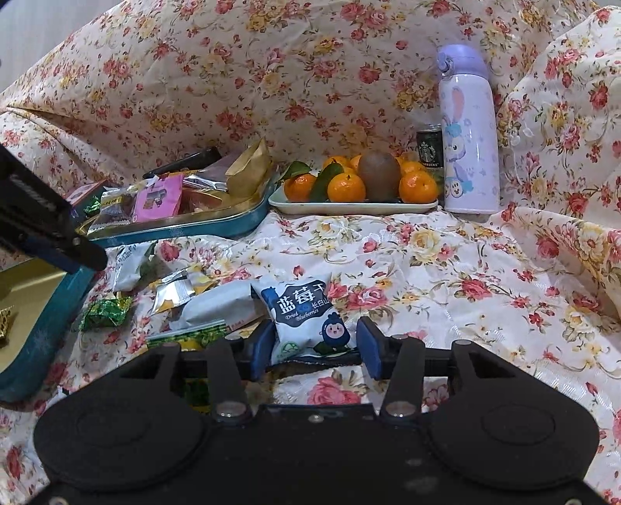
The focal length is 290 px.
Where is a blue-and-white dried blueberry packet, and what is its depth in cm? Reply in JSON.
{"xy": [307, 323], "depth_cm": 14.0}
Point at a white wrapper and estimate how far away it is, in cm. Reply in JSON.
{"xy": [217, 307], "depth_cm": 16.9}
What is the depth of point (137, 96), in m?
0.336
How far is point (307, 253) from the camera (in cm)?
24.5
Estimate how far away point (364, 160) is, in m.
0.310
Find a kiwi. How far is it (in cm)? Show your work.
Location: (379, 173)
Endpoints: (359, 176), (401, 176)
Apparent span = 401 - 359 = 42 px
Actual span: about 4.7 cm
Distance = focal length * actual span / apparent span = 290 * 4.7 / 42 = 32.5 cm
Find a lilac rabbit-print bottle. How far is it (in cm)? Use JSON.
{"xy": [468, 132], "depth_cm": 24.6}
